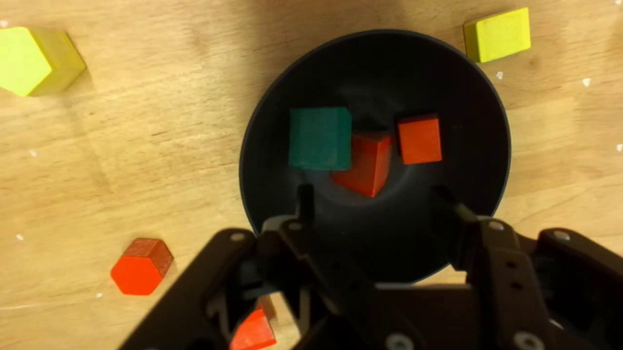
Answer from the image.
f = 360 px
Prompt: If a flashlight at the six-sided red block at x=139, y=270 were aimed straight at the angular red block at x=251, y=332, which way across the photo would its beam point, left or right?
Response: right

Prompt: What sign is the six-sided red block at x=139, y=270's horizontal offset from centre if rightward counts as positive, negative or positive?
Response: negative

Prompt: If the robot collected items in top-down order as shown in the photo, which of the teal block at x=321, y=125 or the angular red block at x=251, y=332 would be collected later?
Response: the angular red block

